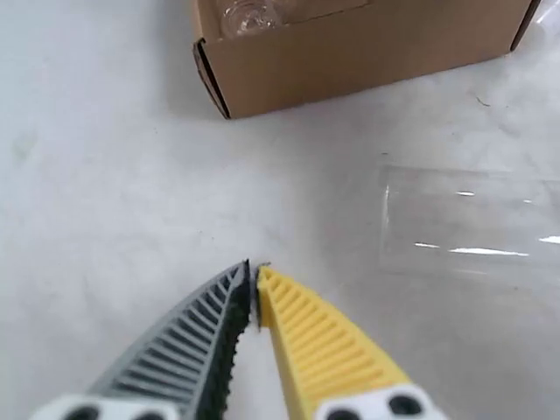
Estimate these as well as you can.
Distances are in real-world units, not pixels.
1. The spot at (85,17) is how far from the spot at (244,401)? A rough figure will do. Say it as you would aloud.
thirty-one centimetres
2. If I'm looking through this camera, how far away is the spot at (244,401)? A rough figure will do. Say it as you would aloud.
eighteen centimetres
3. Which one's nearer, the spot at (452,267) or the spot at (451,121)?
the spot at (452,267)
